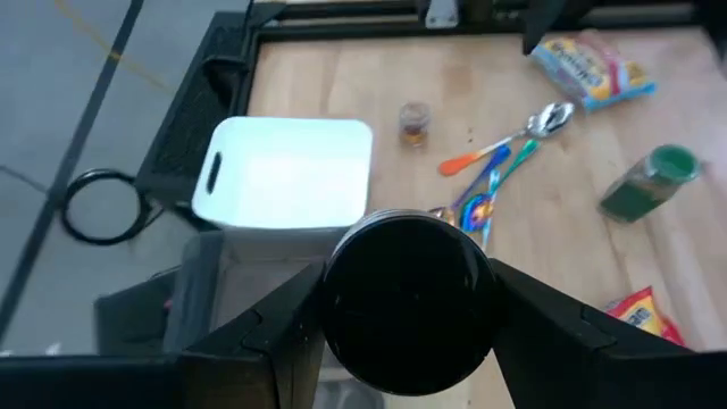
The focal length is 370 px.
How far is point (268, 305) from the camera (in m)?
0.076
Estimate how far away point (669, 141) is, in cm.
49.9
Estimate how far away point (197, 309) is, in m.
0.400
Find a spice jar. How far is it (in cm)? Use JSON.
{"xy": [652, 181], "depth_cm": 37.7}
